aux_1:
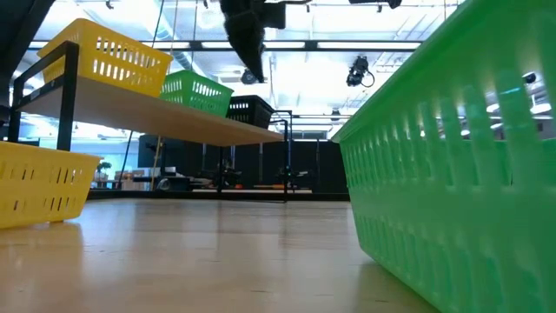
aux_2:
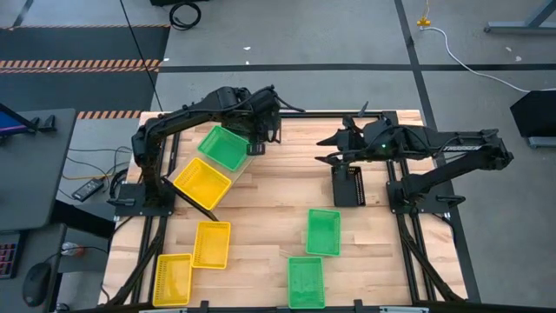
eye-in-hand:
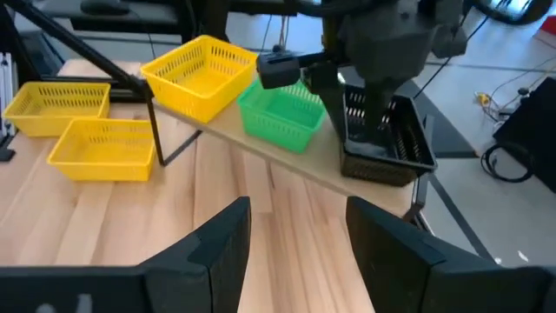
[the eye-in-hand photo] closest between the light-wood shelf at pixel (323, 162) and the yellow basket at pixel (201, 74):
light-wood shelf
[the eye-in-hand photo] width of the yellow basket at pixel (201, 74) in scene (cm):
16.7
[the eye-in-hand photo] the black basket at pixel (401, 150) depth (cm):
40.2
